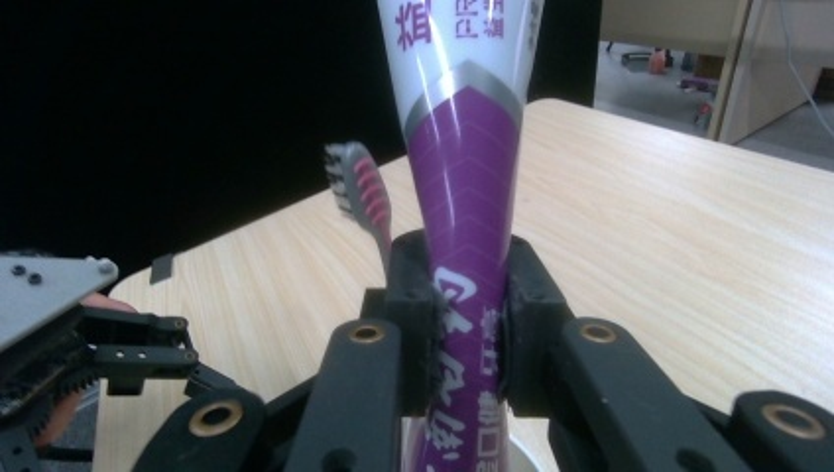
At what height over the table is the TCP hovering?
The tips are 17 cm up.

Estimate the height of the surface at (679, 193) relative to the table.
It's 0 cm up.

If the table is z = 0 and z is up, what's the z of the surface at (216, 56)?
Its height is 13 cm.

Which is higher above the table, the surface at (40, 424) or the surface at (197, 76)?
It's the surface at (197, 76).

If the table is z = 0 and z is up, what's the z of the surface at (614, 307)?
Its height is 0 cm.

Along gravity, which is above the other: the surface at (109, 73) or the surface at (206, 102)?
The surface at (109, 73) is higher.

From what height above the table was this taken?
It's 24 cm up.

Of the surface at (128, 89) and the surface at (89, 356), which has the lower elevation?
It's the surface at (89, 356).

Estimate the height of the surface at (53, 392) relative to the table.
Its height is 9 cm.

